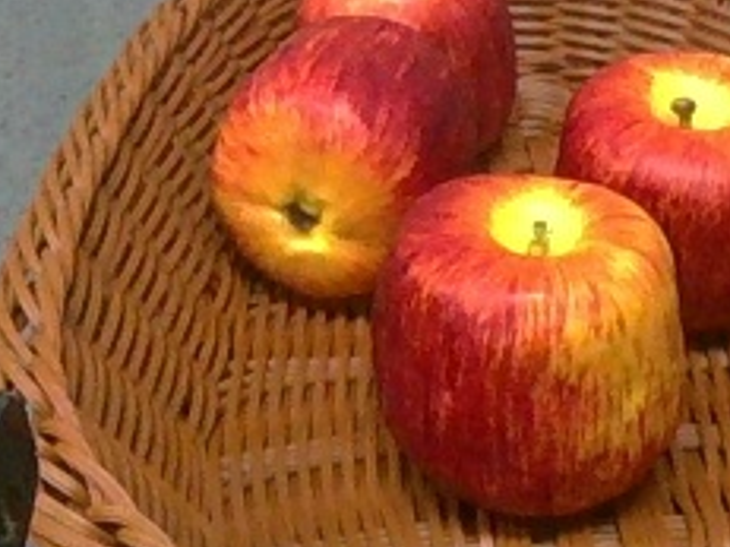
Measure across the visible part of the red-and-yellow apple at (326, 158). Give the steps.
Actual size ≈ 7.4 cm
Endpoints: (246, 258), (426, 37)
Apparent size = √((426 - 246)² + (258 - 37)²) = 285 px
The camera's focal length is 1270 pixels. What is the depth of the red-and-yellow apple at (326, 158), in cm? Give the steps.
Depth = focal length · actual size / apparent size = 1270 · 7.4 / 285 = 33.0 cm
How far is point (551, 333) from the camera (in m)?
0.239
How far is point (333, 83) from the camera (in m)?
0.314
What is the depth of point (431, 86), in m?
0.324
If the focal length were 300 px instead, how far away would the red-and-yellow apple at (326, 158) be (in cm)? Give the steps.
Depth = focal length · actual size / apparent size = 300 · 7.4 / 285 = 7.8 cm
